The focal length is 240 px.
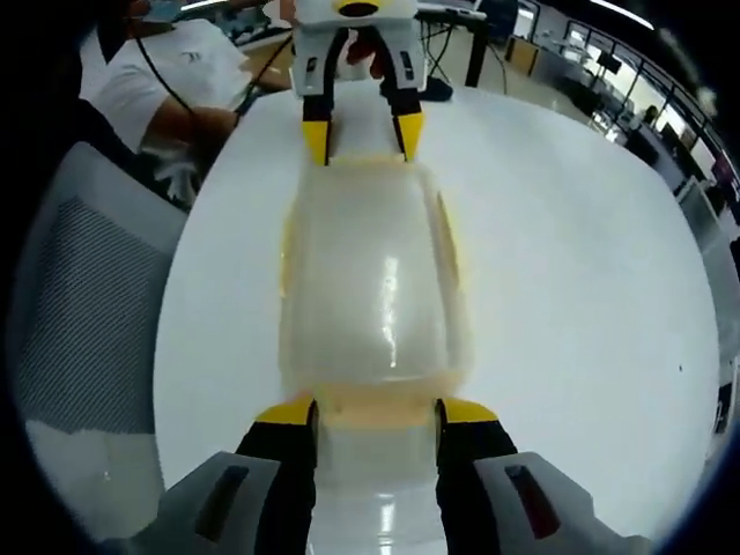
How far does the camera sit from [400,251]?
0.540 ft

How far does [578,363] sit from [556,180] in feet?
0.65

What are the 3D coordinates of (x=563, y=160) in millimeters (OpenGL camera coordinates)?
(253, 167, -222)

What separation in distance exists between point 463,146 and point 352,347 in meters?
0.22

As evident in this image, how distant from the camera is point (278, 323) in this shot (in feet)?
0.48

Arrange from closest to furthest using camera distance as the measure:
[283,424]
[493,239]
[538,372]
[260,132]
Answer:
[283,424] → [538,372] → [493,239] → [260,132]

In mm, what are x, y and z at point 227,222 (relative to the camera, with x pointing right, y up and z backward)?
(-128, 54, -181)

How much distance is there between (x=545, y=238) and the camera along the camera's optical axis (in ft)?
0.56

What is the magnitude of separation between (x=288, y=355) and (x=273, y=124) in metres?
0.28

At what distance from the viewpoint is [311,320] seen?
0.15 meters

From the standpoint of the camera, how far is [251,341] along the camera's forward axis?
0.467 ft

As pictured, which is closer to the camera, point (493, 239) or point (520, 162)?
point (493, 239)

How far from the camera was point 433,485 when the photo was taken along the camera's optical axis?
0.11 metres

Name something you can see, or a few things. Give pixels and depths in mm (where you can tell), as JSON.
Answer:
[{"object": "container", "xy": [372, 278], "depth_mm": 157}, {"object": "white shirt", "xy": [174, 81]}, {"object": "yellow latch", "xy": [376, 416], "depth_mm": 120}]

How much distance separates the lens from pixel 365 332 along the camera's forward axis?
0.14m

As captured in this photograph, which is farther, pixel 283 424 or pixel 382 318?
pixel 382 318

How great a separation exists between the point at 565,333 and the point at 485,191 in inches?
5.35

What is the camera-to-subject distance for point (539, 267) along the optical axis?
0.16 metres
